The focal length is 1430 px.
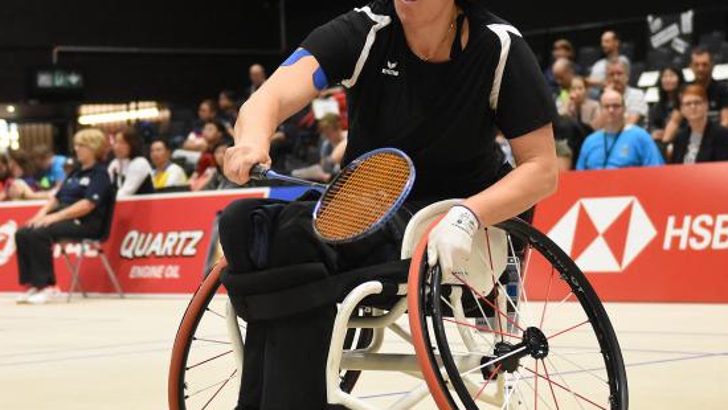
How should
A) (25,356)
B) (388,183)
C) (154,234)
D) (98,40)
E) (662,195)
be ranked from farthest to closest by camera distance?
(98,40), (154,234), (662,195), (25,356), (388,183)

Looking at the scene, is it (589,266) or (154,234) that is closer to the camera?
(589,266)

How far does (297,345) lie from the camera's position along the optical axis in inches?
112

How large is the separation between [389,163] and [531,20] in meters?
18.2

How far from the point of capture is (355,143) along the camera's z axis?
11.1ft

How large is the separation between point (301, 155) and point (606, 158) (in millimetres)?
6187

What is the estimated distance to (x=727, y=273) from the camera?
354 inches

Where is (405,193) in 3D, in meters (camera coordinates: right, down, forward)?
(0.08, -0.02, 2.92)

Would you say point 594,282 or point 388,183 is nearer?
point 388,183

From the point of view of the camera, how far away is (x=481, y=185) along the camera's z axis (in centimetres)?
338

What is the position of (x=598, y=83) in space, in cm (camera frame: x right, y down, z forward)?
(222, -115, 1357)

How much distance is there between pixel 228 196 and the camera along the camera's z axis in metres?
12.0

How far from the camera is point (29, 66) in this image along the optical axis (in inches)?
868

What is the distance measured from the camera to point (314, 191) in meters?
3.14

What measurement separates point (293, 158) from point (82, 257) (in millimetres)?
3362

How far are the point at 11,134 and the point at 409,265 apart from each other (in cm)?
2077

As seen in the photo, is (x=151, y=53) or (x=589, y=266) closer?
(x=589, y=266)

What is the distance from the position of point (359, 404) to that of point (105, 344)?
16.2ft

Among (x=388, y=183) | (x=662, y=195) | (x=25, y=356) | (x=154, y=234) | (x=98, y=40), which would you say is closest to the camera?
(x=388, y=183)

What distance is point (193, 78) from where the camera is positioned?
947 inches

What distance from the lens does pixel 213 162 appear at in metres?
13.6

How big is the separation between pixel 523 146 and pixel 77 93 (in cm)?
1981

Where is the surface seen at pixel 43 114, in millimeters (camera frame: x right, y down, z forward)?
(-5156, -1456, 22929)
